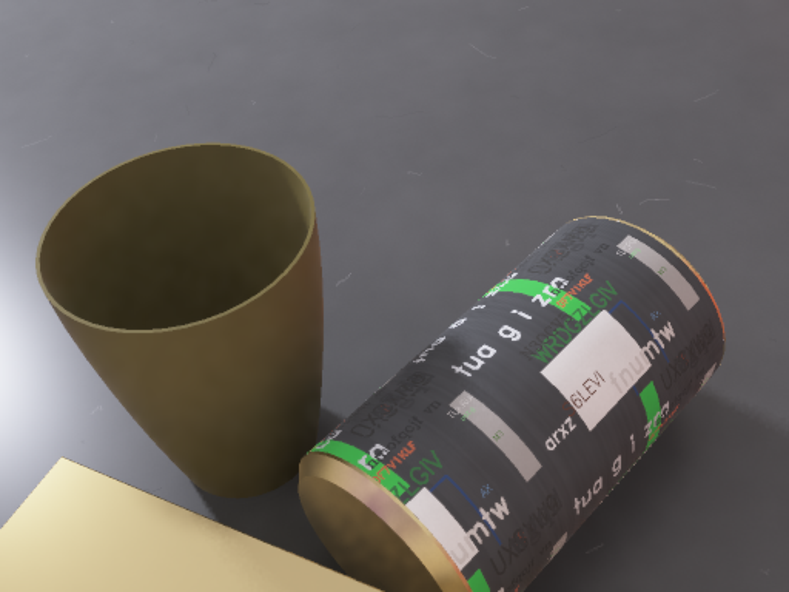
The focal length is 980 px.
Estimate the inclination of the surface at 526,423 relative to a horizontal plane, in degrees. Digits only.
30
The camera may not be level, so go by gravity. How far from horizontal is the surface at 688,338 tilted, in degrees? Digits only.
59
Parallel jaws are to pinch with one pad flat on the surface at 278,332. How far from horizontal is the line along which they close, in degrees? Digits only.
5
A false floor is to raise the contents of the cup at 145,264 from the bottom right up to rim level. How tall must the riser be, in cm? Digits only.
9
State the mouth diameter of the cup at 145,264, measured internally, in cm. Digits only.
7
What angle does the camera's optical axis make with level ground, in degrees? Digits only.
45
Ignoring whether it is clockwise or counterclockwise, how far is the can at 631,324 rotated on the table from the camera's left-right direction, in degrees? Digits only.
47
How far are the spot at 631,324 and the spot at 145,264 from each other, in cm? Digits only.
15
